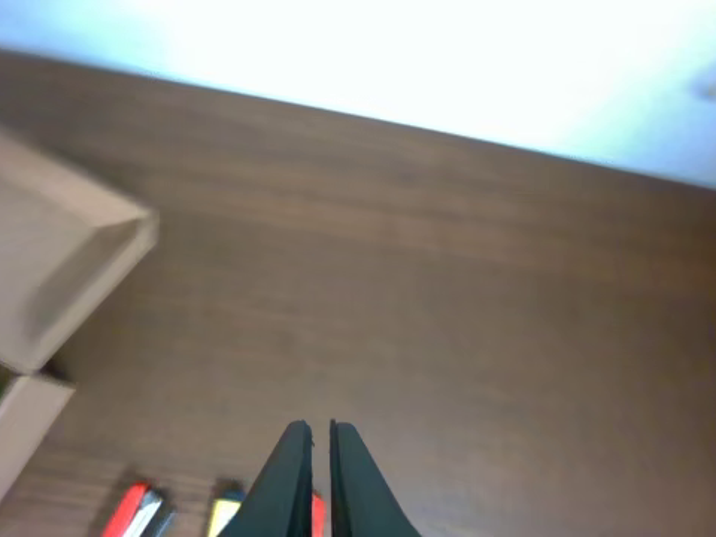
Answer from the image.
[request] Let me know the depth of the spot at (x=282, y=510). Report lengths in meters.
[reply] 0.060 meters
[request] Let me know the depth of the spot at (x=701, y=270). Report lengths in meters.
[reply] 0.579 meters
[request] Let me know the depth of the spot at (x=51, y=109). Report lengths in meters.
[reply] 0.466 meters
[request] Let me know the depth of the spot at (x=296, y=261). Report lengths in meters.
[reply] 0.473 meters
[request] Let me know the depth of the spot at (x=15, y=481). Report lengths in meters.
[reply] 0.363 meters
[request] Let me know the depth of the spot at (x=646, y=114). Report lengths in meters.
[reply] 0.509 meters
